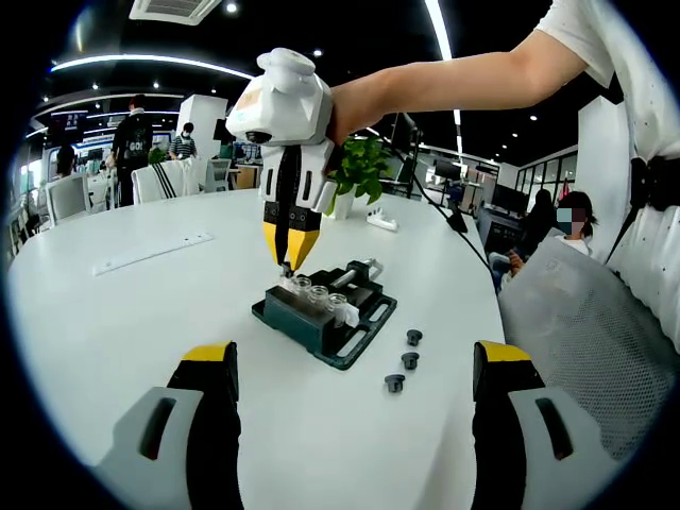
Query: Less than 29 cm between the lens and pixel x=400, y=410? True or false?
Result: True
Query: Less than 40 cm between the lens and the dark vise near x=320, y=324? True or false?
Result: True
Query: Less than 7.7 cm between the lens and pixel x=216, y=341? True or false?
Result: False
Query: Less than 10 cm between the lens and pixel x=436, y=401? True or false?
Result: False
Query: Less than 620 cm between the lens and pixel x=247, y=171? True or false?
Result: True
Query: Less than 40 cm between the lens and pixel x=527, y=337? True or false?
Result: True
